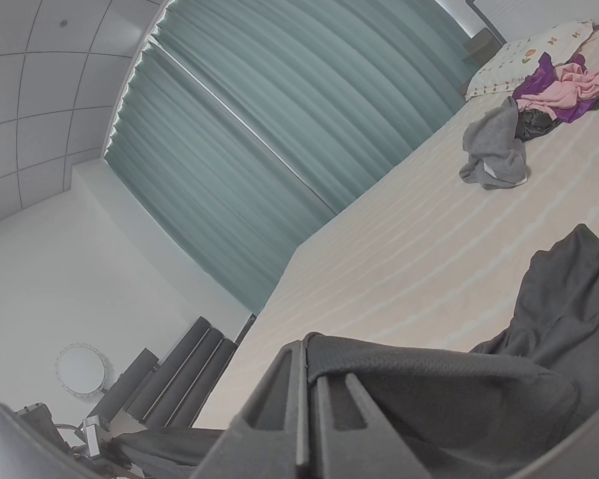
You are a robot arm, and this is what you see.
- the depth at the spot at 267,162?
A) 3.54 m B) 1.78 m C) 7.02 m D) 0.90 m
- B
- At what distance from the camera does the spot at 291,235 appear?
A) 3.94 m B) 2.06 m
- B
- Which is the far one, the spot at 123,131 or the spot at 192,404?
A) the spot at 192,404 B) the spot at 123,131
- B
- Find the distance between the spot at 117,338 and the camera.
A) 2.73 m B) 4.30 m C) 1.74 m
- C
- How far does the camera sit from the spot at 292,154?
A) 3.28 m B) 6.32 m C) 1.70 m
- C
